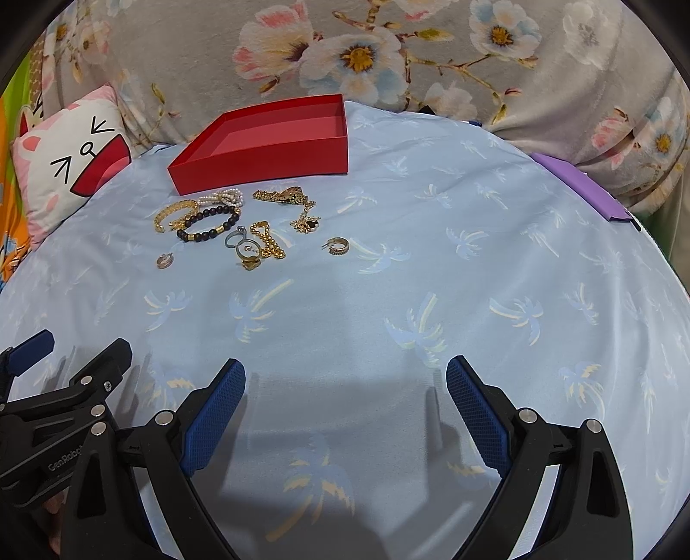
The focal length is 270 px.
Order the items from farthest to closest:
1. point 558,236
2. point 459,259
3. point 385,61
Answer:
point 385,61
point 558,236
point 459,259

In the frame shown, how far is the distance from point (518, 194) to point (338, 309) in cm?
31.5

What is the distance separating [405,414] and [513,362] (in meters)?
0.08

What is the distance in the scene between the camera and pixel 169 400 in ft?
0.40

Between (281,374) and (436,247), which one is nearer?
(281,374)

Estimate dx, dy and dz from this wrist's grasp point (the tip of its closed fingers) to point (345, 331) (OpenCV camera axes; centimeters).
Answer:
(-0.2, -1.2, 2.7)

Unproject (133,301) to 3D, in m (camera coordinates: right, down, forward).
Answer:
(-0.181, 0.010, 0.172)

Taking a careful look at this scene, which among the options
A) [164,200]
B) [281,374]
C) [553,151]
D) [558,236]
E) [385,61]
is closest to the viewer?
[281,374]

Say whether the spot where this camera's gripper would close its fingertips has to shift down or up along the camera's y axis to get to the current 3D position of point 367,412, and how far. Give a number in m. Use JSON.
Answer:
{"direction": "down", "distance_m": 0.024}

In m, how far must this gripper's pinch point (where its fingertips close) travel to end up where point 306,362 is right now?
0.03

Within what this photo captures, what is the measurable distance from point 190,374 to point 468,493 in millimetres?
163

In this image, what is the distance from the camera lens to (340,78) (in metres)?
0.43

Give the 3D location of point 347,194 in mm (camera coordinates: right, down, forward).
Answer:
(1, -103, 274)

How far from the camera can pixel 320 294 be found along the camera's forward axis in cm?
17.7

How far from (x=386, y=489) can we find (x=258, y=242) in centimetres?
20.4

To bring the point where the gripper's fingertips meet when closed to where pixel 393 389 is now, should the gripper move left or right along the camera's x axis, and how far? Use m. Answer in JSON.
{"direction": "right", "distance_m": 0.023}

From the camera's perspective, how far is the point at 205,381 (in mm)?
132

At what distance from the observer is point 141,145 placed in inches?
19.67

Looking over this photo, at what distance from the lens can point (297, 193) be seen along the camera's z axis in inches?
10.21

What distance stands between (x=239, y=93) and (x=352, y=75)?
0.25m

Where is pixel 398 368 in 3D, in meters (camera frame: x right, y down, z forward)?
(0.028, 0.042, 0.138)

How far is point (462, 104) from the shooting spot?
448 mm

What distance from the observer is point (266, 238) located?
0.726 ft

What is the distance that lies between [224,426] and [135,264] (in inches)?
8.57

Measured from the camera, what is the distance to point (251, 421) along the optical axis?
11.8 centimetres

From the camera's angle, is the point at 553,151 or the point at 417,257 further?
the point at 553,151

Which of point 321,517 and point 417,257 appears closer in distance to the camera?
point 321,517
